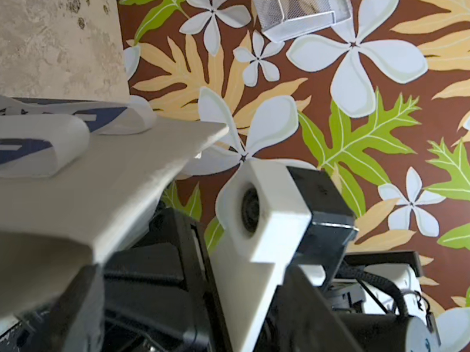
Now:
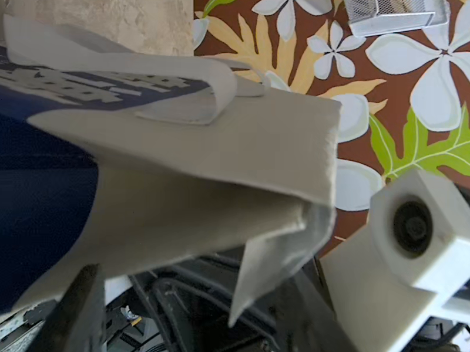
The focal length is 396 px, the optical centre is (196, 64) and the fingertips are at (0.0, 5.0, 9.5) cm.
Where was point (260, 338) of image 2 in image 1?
[141, 338]
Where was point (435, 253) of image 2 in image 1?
[260, 230]
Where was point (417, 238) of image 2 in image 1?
[255, 219]
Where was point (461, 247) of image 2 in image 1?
[280, 220]
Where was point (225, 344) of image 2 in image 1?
[113, 351]
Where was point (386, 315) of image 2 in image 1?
[249, 291]
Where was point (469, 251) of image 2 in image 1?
[291, 222]
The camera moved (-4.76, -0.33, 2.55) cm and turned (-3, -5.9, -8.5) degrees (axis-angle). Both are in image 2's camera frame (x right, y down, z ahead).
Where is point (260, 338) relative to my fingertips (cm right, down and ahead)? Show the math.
Same point in image 1: (141, 338)
Lens distortion: small
Without the rotation = (141, 338) rotated by (3, 5.9, 8.5) degrees = (147, 297)
Disparity in x = 147 − 260 = -113 px
Pixels from centre = 147 − 196 = -49 px
Depth = (focal length × move right − pixels from centre × move ahead) ÷ disparity = (396 × (-4.76) − (-49) × 2.55) ÷ (-113) = (-1884.96 − (-124.95)) ÷ (-113) = -1760.01 ÷ (-113) = 15.6 cm
Right of the camera ≈ 2.5 cm
Down from the camera ≈ 10.1 cm
Offset = (right, down, depth) − fingertips = (2.5, 10.1, 15.6) − (0.0, 5.0, 9.5) = (2.5, 5.1, 6.1) cm
If I closed now, would that point be between the fingertips? no
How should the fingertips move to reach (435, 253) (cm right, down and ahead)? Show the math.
Same point in image 1: (260, 230)
Lens distortion: small
Without the rotation = (260, 230) rotated by (3, 5.9, 8.5) degrees = (277, 220)
Disparity in x = 277 − 435 = -158 px
Pixels from centre = 277 − 196 = 81 px
Depth = (focal length × move right − pixels from centre × move ahead) ÷ disparity = (396 × (-4.76) − 81 × 2.55) ÷ (-158) = (-1884.96 − 206.55) ÷ (-158) = -2091.51 ÷ (-158) = 13.2 cm
Right of the camera ≈ 8.0 cm
Down from the camera ≈ 5.9 cm
Offset = (right, down, depth) − fingertips = (8.0, 5.9, 13.2) − (0.0, 5.0, 9.5) = (8.0, 0.9, 3.7) cm
If I closed now, would that point be between the fingertips? no
